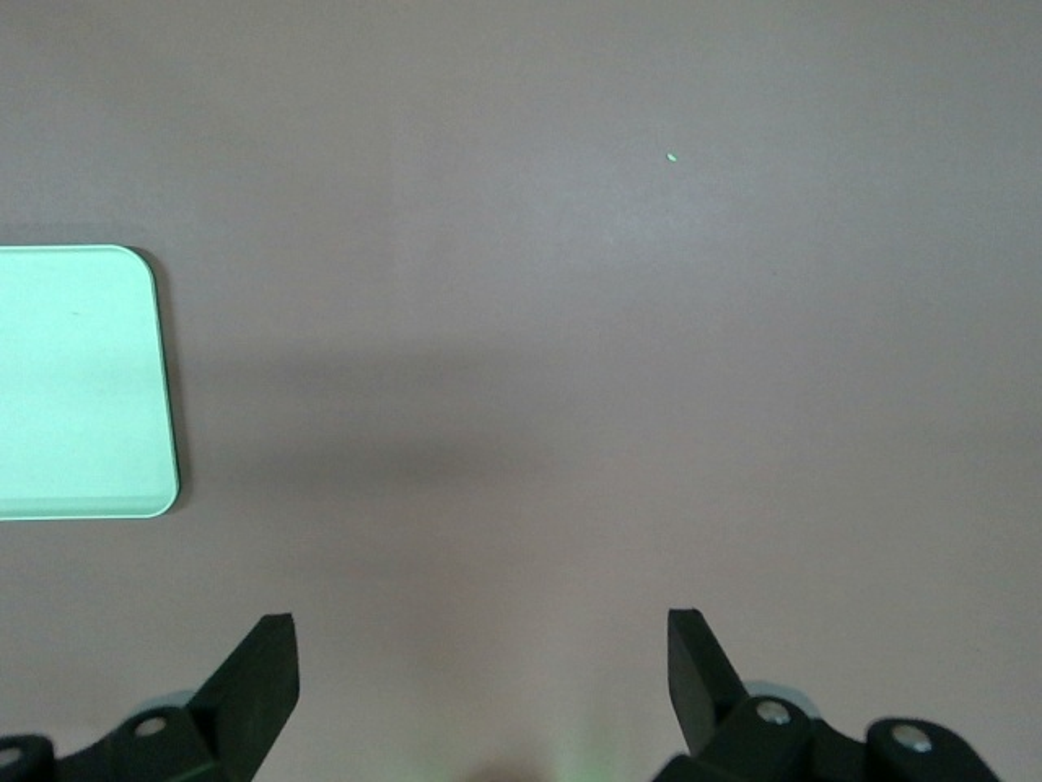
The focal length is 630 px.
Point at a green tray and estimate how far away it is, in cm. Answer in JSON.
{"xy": [85, 403], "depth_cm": 60.9}
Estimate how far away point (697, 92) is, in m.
0.555
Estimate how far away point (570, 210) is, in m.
0.576
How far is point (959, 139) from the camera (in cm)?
56.2
